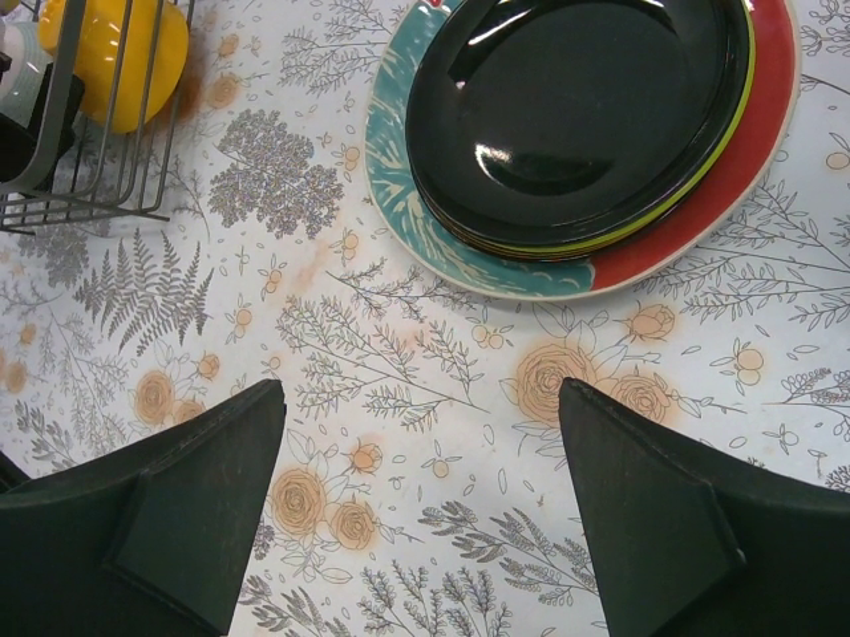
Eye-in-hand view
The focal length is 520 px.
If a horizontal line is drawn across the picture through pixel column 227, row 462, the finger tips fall above it.
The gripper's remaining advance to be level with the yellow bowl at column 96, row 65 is 28 cm.
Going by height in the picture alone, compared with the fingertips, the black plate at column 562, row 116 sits higher.
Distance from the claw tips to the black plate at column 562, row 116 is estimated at 16 cm.
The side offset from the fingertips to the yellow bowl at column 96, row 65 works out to 23 cm to the left.
